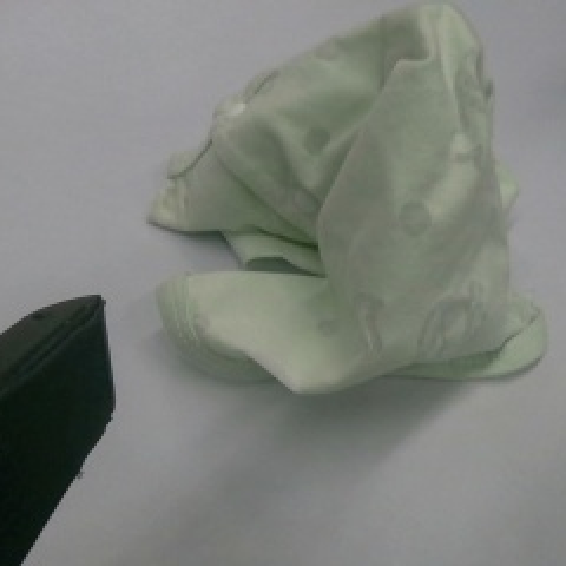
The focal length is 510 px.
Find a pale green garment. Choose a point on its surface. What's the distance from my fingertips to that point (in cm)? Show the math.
Where the fingertips would meet: at (346, 316), depth ≈ 11.4 cm
Pale green garment: at (352, 187), depth ≈ 13.8 cm
Ahead = object depth - fingertip depth = 13.8 - 11.4 = 2.4 cm
Right of the fingertips ≈ 0.4 cm
Down from the fingertips ≈ -3.3 cm
Distance = sqrt(ahead^2 + right^2 + down^2) = sqrt(2.4^2 + 0.4^2 + (-3.3)^2) = 4.1 cm
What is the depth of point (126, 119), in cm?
25.1
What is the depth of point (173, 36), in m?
0.306
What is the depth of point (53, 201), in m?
0.212
